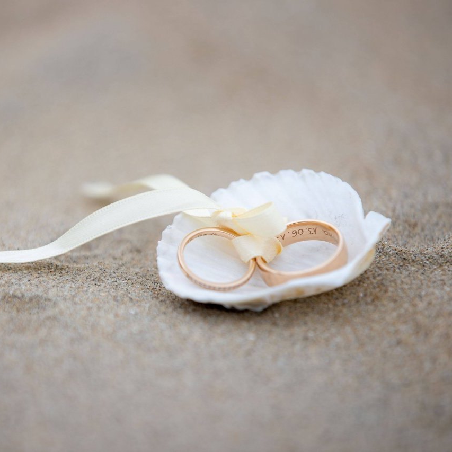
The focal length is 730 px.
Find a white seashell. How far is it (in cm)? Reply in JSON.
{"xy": [305, 255], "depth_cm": 17.6}
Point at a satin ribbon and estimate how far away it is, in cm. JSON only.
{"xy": [136, 212], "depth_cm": 18.2}
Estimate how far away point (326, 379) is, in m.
0.149
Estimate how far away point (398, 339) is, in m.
0.155
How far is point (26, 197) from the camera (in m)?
0.244
